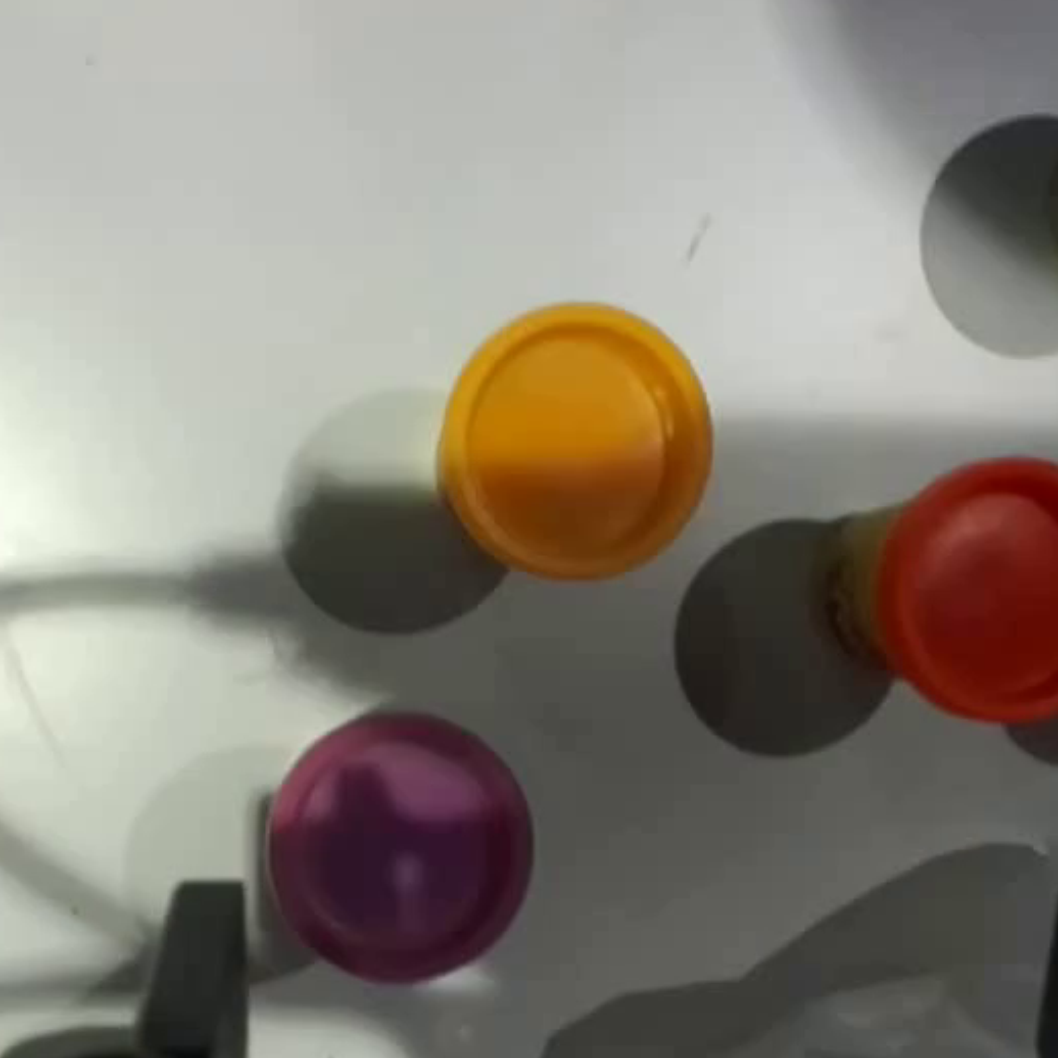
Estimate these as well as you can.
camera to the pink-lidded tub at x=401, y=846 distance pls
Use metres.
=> 0.284 metres.
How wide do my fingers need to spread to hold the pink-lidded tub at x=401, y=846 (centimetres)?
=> 5.2 centimetres.
